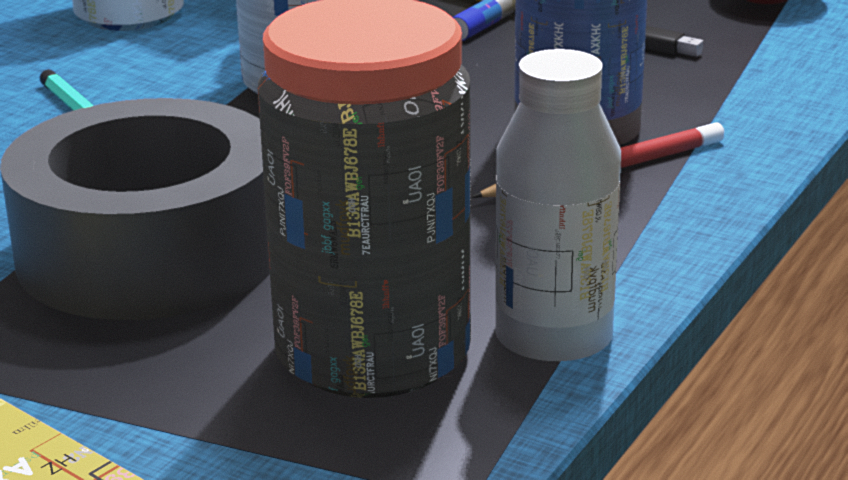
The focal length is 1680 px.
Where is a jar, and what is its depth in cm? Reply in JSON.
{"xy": [367, 194], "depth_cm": 57.7}
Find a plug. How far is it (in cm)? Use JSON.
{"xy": [671, 42], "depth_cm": 91.4}
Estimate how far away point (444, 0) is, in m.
1.003
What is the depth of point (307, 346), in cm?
61.4
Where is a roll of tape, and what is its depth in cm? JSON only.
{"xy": [138, 231], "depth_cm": 65.7}
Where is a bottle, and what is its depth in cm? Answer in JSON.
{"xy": [557, 212], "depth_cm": 61.3}
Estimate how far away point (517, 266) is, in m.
0.631
